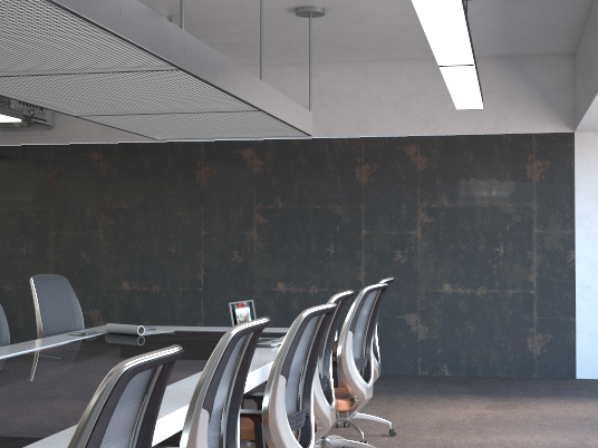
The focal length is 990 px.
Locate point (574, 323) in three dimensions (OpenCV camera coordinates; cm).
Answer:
(283, 103, 1014)

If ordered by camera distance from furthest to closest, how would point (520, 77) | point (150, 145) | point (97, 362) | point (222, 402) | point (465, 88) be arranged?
point (150, 145), point (520, 77), point (465, 88), point (97, 362), point (222, 402)

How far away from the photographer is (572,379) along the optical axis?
396 inches

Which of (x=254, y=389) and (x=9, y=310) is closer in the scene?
(x=254, y=389)

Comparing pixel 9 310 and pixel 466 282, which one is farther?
pixel 9 310

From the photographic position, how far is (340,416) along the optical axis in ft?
20.1

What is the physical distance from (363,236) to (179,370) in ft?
18.4

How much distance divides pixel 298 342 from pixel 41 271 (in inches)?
313

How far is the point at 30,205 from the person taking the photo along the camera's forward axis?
11.4 metres

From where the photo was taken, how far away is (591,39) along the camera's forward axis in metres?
7.97

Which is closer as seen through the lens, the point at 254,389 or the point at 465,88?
the point at 465,88

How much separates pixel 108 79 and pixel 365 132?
5483 mm

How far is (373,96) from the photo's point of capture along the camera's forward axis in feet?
34.8

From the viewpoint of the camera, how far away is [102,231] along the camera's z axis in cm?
1124

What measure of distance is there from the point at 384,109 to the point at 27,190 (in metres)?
4.22

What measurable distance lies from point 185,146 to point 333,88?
5.81 ft

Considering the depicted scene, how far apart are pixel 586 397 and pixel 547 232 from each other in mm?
1963

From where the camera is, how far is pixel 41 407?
13.4 ft

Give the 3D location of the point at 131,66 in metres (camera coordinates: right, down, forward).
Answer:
(-0.85, -0.80, 5.02)

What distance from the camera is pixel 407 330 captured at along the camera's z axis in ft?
34.5

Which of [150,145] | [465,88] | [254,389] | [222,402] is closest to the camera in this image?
[222,402]

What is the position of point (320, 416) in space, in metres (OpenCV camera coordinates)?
(0.11, 1.00, 5.14)

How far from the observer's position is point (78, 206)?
1131 cm
